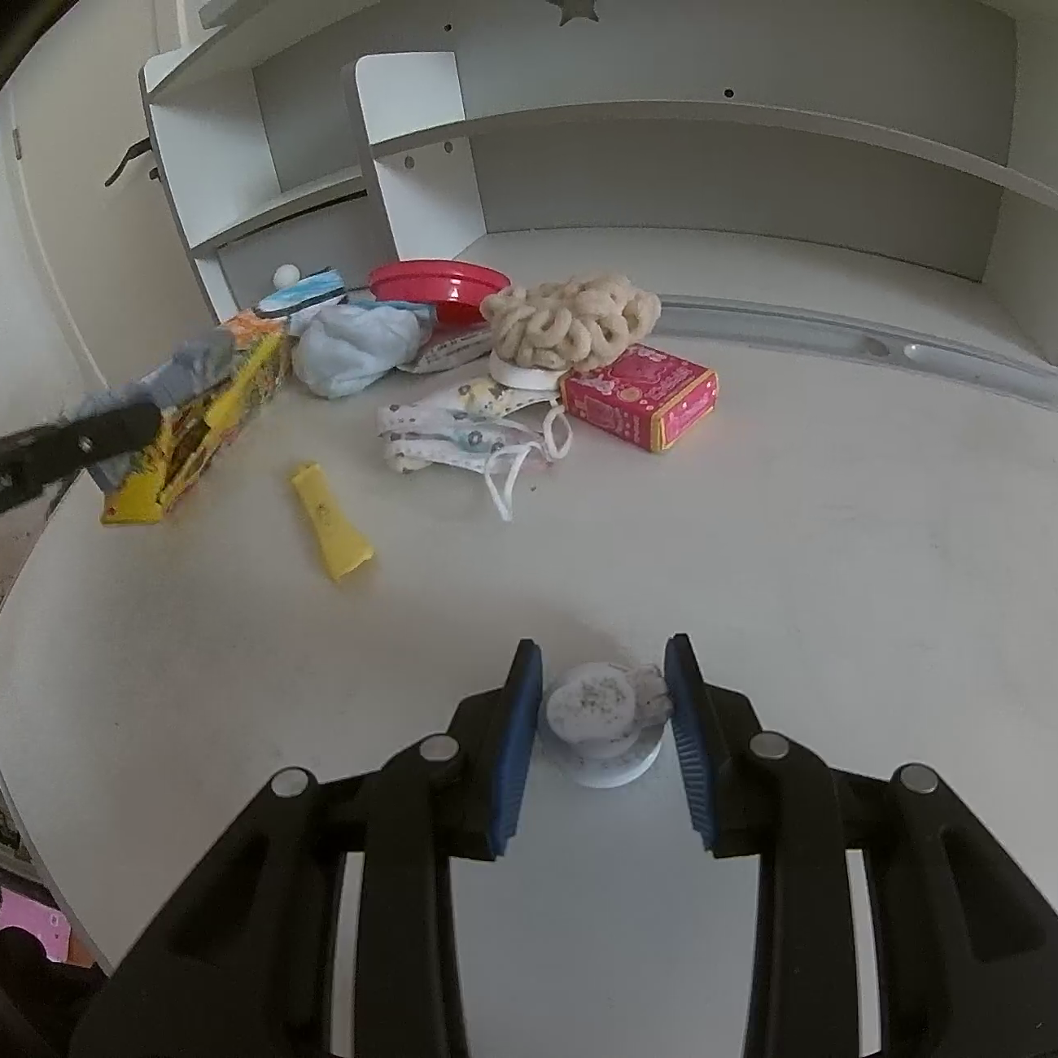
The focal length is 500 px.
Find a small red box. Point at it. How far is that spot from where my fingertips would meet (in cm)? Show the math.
Where the fingertips would meet: pixel (608, 675), depth ≈ 12.9 cm
Small red box: pixel (649, 395), depth ≈ 18.5 cm
Ahead = object depth − fingertip depth = 18.5 − 12.9 = 5.6 cm
Right of the fingertips ≈ 1.6 cm
Down from the fingertips ≈ -9.0 cm
Total distance = √(ahead² + right² + down²) = √(5.6² + 1.6² + (-9.0)²) = 10.7 cm
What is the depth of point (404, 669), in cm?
14.0
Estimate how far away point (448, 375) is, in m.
0.242
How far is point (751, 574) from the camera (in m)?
0.152
